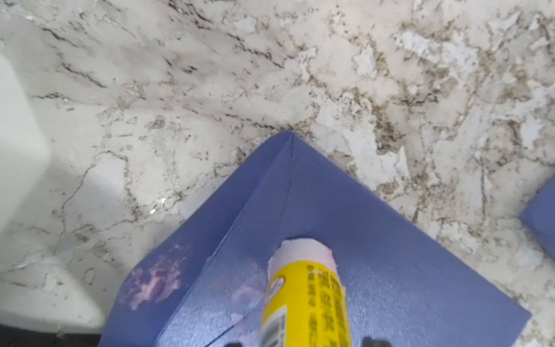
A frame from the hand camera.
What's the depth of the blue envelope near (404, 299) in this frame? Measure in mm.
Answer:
150 millimetres
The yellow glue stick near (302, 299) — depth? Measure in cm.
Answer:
9.5 centimetres
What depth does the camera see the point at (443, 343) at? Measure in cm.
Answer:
15.2 centimetres
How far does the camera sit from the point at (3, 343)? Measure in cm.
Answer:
11.8 centimetres
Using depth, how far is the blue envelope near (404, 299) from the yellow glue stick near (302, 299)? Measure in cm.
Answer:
7.0 centimetres
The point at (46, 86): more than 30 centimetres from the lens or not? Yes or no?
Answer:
no
